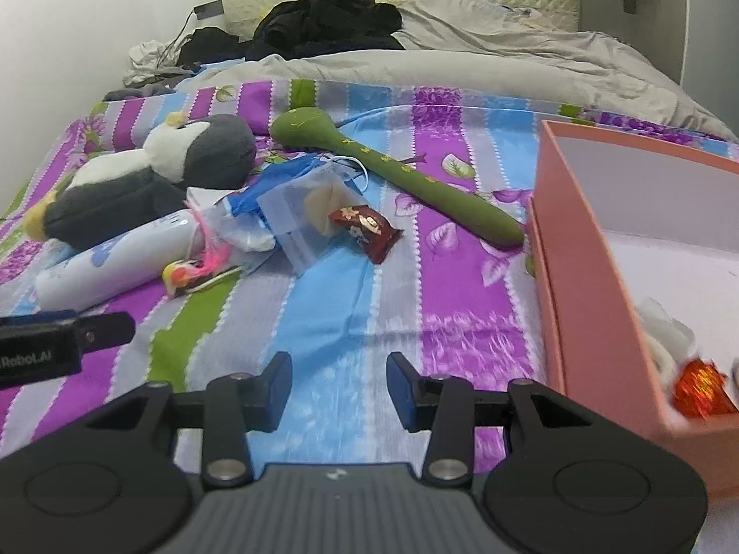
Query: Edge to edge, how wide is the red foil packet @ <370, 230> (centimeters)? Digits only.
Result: 3
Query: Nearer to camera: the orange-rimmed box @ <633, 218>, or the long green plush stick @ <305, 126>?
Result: orange-rimmed box
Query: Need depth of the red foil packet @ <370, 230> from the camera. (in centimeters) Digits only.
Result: 34
